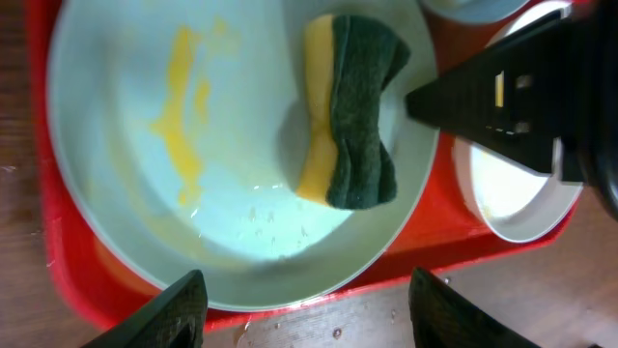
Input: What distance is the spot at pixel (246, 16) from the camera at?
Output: 152 mm
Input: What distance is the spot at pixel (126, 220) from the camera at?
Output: 131 mm
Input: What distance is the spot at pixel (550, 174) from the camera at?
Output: 148 mm
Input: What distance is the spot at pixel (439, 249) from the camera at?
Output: 246 mm
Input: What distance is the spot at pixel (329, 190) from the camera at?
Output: 159 mm
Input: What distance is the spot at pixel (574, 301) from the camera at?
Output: 388 mm
